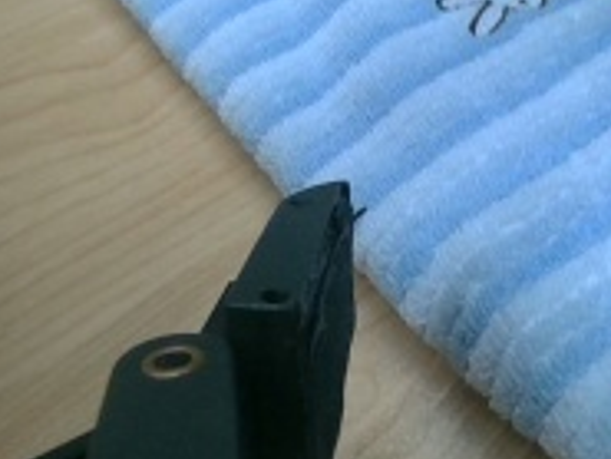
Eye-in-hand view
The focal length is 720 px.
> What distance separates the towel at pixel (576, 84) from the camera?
About 0.16 metres.
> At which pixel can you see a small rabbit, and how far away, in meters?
Not visible.
